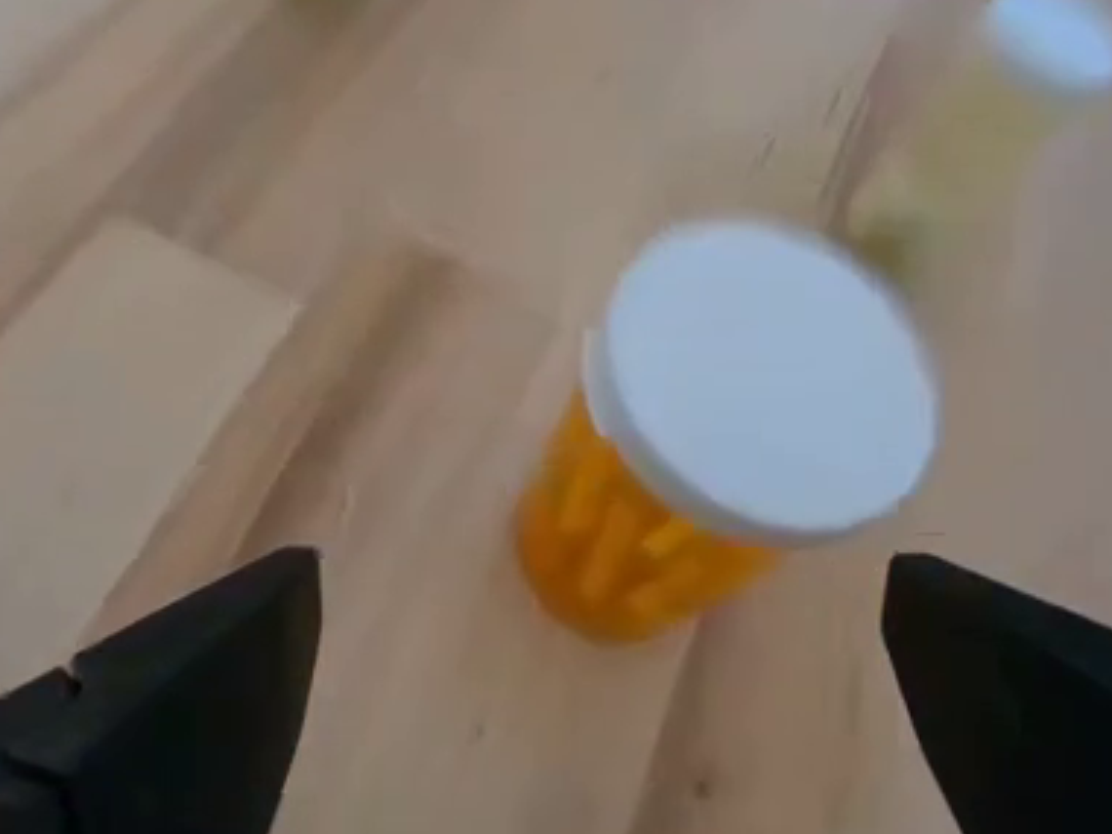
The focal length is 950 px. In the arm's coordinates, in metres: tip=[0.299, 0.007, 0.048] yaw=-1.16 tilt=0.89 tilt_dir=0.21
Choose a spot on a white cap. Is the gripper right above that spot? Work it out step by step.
White cap: pixel (753, 361)
Spot straight below the gripper: (504, 726)
Error right in the image ≈ 0.017 m
Error up in the image ≈ 0.031 m
Image right, in the arm's axes = (cos(yaw), sin(yaw)) = (cos(-1.16), sin(-1.16)) = (0.399, -0.917)
Image up, in the arm's axes = (-sin(yaw), cos(yaw)) = (0.917, 0.399)
Move = error right · image right + error up · image up = 0.017 · (0.399, -0.917) + 0.031 · (0.917, 0.399) = (0.035, -0.003) m
New position = tip + move = (0.299, 0.007) + (0.035, -0.003) = (0.334, 0.004) m
Distance to move = √(0.035² + (-0.003)²) = 0.035 m
Lined up (within 0.02 m)? 0.035 ≥ 0.02, so no
